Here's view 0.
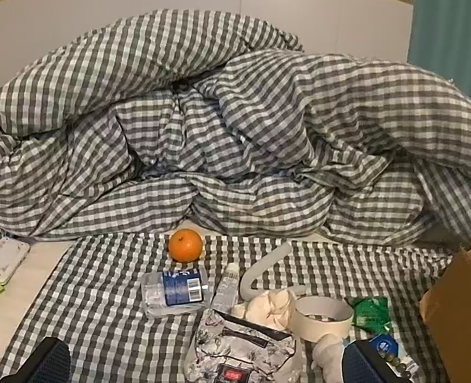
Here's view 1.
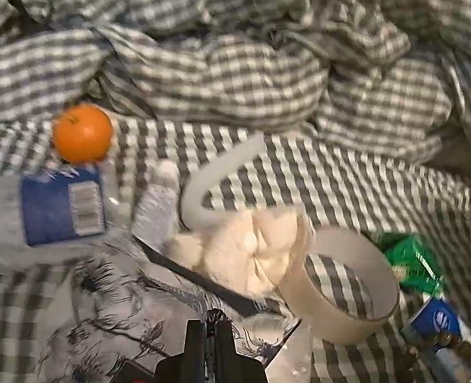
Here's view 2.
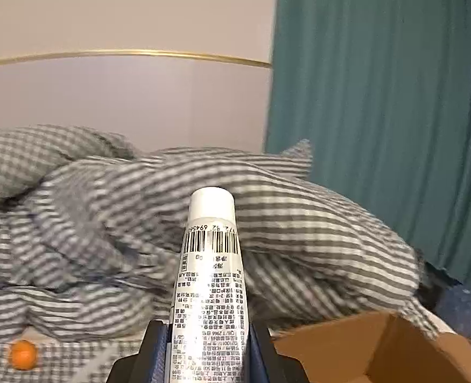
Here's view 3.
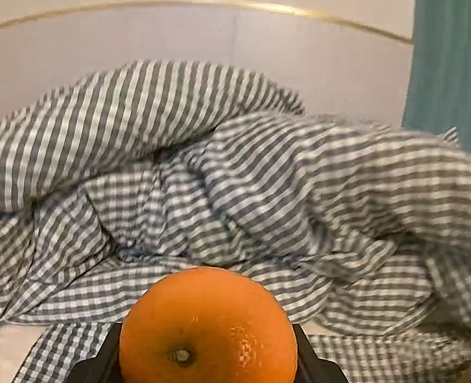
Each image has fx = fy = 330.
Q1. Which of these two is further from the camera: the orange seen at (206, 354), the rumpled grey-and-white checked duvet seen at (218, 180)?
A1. The rumpled grey-and-white checked duvet.

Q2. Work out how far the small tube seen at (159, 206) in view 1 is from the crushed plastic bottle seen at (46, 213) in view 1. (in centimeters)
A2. 9.0 centimeters.

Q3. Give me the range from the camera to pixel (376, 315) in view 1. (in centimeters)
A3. 21.6 centimeters.

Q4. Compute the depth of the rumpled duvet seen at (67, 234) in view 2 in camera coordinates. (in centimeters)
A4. 48.8 centimeters.

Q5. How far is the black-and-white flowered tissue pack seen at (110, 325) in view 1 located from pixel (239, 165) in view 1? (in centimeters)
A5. 21.9 centimeters.

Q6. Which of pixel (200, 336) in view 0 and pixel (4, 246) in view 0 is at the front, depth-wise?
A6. Pixel (200, 336) in view 0.

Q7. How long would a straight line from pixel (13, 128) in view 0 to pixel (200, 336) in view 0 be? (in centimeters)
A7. 39.5 centimeters.

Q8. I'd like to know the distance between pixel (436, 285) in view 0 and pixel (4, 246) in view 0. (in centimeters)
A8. 69.6 centimeters.

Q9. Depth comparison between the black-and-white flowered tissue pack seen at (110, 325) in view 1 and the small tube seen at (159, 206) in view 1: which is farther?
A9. The small tube.

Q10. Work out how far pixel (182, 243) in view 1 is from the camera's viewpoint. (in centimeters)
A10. 19.5 centimeters.

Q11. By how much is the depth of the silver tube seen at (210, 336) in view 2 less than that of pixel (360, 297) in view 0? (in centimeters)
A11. 36.8 centimeters.

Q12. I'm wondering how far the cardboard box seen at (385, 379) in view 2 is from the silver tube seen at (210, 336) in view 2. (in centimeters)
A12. 51.2 centimeters.

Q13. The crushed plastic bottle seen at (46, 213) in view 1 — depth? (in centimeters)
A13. 16.2 centimeters.

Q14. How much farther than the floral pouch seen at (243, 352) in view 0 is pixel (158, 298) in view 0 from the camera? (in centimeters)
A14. 5.6 centimeters.

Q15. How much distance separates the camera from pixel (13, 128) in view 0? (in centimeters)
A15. 40.8 centimeters.

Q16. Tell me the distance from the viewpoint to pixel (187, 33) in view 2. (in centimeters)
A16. 126.9 centimeters.

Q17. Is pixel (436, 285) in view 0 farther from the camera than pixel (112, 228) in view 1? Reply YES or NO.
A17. YES.

